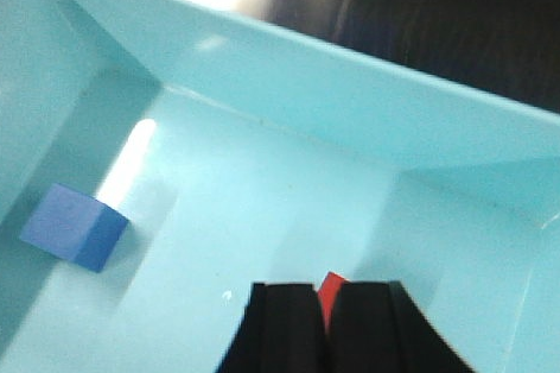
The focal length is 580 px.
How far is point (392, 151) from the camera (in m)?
0.341
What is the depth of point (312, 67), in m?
0.286
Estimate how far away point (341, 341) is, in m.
0.095
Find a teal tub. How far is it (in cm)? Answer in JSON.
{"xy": [262, 152], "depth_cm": 36.7}
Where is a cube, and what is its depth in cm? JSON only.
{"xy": [70, 225], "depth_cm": 31.1}
